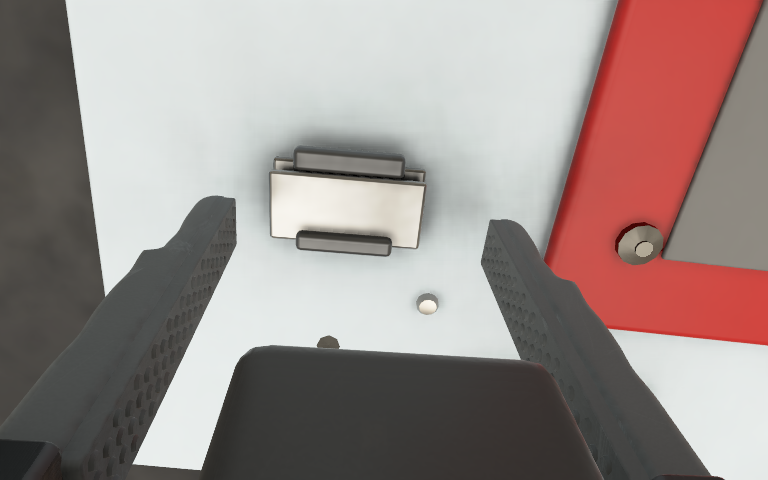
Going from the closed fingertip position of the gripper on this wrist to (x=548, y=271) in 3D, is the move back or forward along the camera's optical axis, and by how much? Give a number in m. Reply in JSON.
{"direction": "back", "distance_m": 0.030}

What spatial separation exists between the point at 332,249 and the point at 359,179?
26 millimetres

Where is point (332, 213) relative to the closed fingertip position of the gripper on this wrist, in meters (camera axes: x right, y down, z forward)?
(-0.011, -0.007, 0.012)

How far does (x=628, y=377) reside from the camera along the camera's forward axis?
10.1 cm

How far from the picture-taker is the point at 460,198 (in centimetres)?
18.9

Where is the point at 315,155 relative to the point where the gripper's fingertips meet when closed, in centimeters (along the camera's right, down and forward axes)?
(-1.6, -2.5, 0.3)

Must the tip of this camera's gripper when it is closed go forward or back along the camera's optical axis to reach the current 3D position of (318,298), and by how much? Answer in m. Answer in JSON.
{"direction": "forward", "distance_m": 0.039}

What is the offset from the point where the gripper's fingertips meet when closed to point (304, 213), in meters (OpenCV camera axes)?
(-0.021, -0.007, 0.012)

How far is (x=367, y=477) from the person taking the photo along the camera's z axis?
3.7 centimetres

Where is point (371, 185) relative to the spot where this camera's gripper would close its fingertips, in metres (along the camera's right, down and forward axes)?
(0.003, -0.016, 0.007)

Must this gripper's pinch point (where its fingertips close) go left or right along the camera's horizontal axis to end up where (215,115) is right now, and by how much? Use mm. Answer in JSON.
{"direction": "left", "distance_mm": 51}

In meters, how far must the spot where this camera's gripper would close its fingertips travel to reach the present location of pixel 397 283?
0.043

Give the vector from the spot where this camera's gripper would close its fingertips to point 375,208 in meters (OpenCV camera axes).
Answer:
(0.004, -0.008, 0.011)

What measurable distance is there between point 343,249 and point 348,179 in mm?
25

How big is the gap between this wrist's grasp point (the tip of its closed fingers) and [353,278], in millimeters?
40

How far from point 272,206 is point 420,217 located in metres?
0.052

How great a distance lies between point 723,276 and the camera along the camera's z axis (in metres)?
0.193

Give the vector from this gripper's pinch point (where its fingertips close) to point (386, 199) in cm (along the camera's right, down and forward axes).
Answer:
(0.8, -1.1, 0.9)

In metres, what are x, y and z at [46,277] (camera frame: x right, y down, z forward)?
(-0.139, 0.015, 0.213)

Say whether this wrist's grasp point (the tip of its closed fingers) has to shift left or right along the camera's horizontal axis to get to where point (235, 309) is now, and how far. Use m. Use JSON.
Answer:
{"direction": "left", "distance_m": 0.054}
